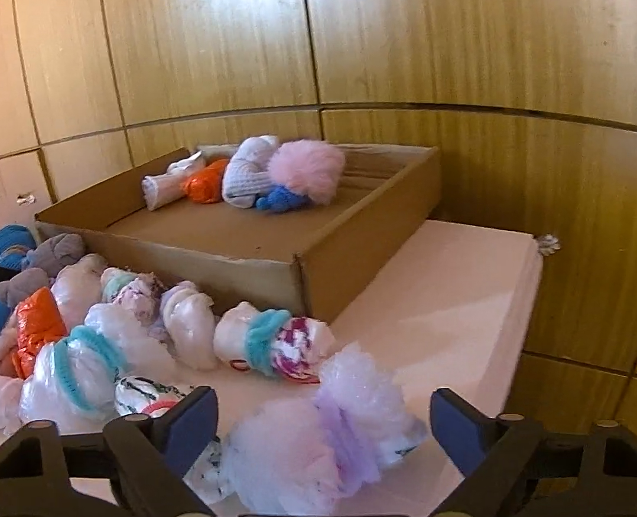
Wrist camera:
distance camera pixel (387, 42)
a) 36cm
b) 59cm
a
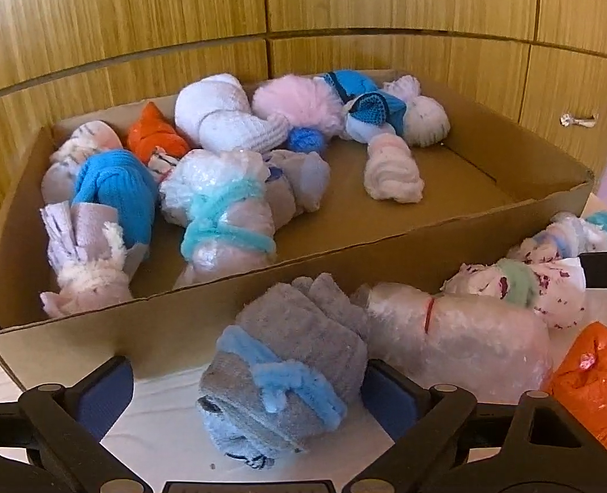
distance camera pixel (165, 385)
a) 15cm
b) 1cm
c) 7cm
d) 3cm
a
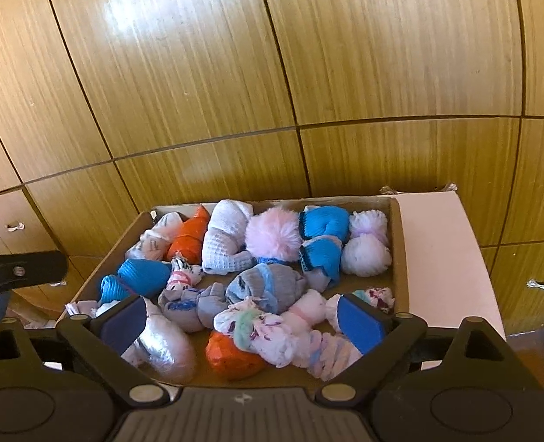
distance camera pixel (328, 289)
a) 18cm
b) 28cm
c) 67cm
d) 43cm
b
